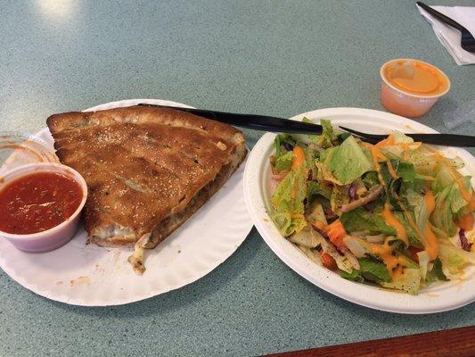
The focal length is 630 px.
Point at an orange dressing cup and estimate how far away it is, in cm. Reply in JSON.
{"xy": [412, 87], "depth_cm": 65.1}
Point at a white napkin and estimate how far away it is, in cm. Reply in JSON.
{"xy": [451, 32], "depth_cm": 79.7}
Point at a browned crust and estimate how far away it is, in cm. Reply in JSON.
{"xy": [145, 167], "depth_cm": 54.8}
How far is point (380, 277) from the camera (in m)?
0.48
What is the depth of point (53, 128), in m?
0.58
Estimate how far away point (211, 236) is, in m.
0.53
